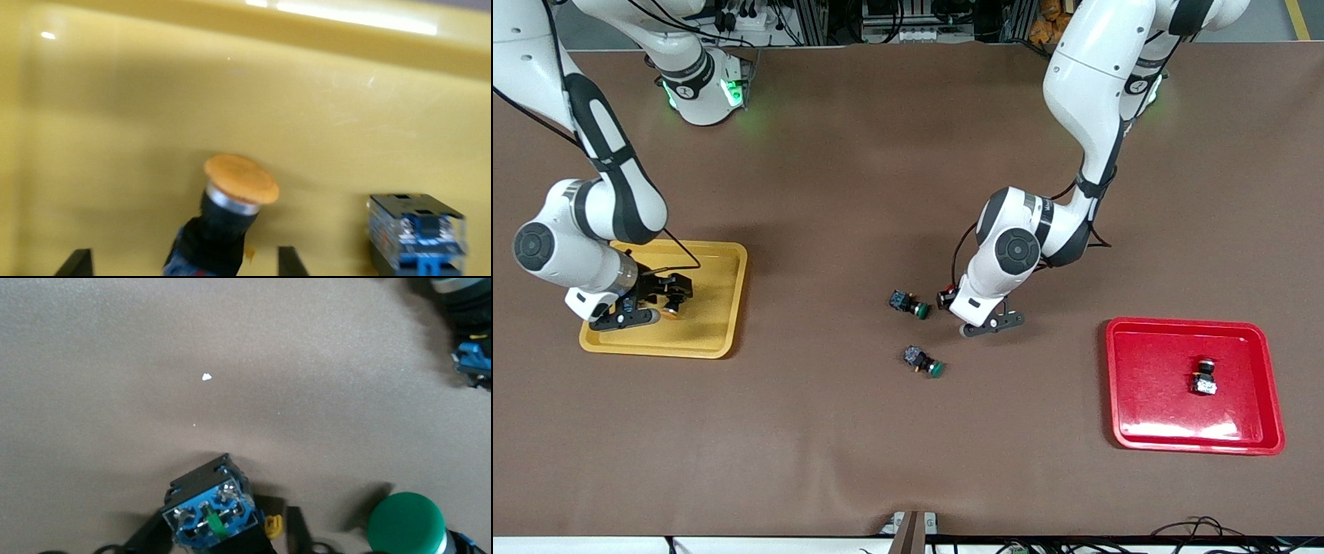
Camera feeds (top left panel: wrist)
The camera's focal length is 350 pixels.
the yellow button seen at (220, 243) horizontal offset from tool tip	Right: 1.7cm
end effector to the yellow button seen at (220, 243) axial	0.5cm
